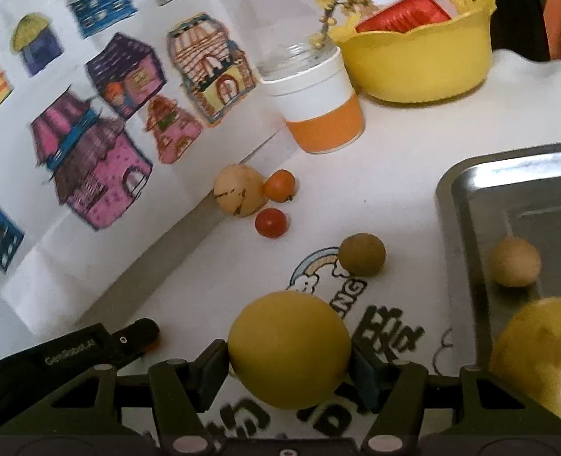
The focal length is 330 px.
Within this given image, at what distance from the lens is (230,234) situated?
305 mm

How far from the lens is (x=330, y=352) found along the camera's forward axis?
0.380ft

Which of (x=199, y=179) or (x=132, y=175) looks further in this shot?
(x=199, y=179)

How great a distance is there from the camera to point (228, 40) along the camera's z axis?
0.294 meters

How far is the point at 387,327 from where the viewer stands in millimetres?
170

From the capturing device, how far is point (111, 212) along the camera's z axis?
25.4 cm

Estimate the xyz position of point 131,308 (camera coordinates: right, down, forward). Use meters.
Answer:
(-0.139, 0.071, 0.281)

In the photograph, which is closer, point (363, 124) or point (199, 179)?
point (199, 179)

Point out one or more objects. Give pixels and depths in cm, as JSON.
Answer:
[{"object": "tan round fruit", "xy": [514, 261], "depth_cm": 13.7}, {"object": "metal tray", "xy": [450, 211], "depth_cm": 19.6}, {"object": "round yellow fruit", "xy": [288, 340], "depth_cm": 11.5}, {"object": "orange tomato", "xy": [280, 185], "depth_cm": 29.4}, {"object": "large yellow-green fruit", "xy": [552, 362], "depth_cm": 7.3}, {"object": "brown round fruit", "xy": [361, 254], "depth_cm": 19.3}]

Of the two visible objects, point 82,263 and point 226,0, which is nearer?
point 82,263

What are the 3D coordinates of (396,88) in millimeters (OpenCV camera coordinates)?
(120, -151, 316)

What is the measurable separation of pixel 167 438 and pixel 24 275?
0.816ft

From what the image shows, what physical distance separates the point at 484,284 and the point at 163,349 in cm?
22.8

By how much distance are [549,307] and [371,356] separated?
0.233 feet

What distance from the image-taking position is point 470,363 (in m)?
0.122

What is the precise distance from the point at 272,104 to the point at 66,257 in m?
0.255

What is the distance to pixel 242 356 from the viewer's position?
0.120 m

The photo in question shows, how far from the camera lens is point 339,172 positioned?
30.4cm
